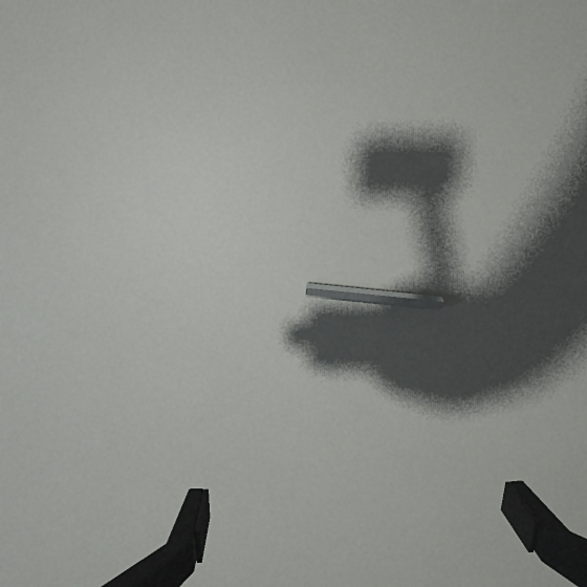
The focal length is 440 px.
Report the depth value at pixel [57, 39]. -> Roughly 23.1cm
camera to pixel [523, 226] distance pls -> Roughly 26.0cm
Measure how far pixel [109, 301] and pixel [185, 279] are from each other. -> Roughly 4.8cm
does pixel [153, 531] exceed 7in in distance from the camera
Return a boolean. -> True
